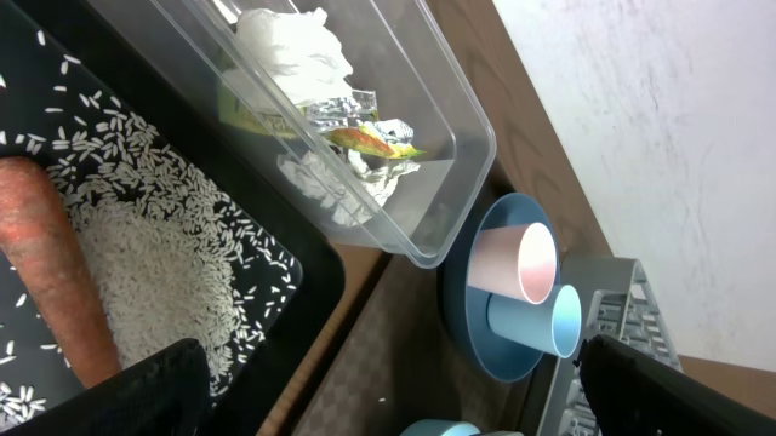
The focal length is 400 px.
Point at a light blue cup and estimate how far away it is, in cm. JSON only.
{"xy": [542, 326], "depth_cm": 39.7}
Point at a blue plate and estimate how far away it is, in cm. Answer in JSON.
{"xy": [507, 359], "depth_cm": 44.5}
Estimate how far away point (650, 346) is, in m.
0.702
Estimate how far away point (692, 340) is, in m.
0.924
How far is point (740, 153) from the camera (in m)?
0.514
